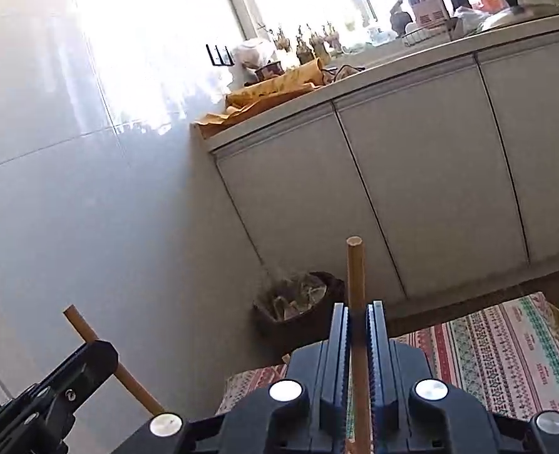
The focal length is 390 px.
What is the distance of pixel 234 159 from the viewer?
1147mm

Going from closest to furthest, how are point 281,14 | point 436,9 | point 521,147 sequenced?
point 521,147, point 436,9, point 281,14

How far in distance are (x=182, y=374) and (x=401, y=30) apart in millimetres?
1421

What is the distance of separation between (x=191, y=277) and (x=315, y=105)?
0.556 metres

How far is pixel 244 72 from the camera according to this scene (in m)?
1.571

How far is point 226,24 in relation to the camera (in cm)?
151.4

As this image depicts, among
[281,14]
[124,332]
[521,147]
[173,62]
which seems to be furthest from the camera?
[281,14]

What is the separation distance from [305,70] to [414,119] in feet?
1.382

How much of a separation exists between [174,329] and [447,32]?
128.5 centimetres

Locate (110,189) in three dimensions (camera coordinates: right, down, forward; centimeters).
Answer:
(-36.7, -7.6, 76.9)

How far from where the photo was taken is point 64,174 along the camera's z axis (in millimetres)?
662

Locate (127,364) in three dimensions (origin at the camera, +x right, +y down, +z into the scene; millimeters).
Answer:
(-302, 258, 669)

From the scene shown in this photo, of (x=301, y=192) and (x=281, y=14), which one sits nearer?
(x=301, y=192)

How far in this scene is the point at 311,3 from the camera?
152.6cm

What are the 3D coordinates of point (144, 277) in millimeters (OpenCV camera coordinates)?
(-294, 108, 793)

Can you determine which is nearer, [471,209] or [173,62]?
[471,209]

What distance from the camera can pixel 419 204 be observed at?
102.7 centimetres

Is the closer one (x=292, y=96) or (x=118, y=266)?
(x=118, y=266)

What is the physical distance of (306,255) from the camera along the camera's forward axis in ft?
3.919

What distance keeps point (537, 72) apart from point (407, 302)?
2.624ft

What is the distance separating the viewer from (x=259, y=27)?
5.269ft

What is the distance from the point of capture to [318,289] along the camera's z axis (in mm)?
1106

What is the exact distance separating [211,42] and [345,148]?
74.4cm
